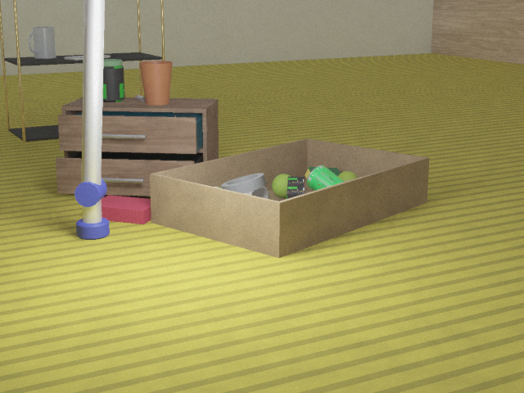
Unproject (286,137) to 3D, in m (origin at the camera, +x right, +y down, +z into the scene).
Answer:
(0.089, -0.218, 3.120)

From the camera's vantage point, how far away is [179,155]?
7.890 ft

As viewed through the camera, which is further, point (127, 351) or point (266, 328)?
point (266, 328)

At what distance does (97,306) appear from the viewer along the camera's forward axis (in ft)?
4.996

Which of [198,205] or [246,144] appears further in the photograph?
[246,144]

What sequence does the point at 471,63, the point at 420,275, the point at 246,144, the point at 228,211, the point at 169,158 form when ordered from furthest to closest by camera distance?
the point at 471,63 > the point at 246,144 > the point at 169,158 > the point at 228,211 > the point at 420,275

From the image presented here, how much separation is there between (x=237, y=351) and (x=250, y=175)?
0.736 m

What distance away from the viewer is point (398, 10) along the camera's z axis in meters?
6.265

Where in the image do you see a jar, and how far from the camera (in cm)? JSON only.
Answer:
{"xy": [113, 80], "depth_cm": 237.6}

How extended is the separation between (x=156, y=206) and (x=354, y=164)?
24.07 inches

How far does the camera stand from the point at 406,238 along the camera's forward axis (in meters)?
1.918

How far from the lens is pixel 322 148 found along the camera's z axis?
240.3 cm

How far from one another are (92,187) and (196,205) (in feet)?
0.767

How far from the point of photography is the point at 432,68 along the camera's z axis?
5.436 meters

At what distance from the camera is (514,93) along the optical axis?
4273mm

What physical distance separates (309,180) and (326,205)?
0.258 m

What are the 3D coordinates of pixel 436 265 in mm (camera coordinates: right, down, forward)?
(357, 141, 1740)

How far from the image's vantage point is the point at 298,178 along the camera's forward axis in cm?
206.8
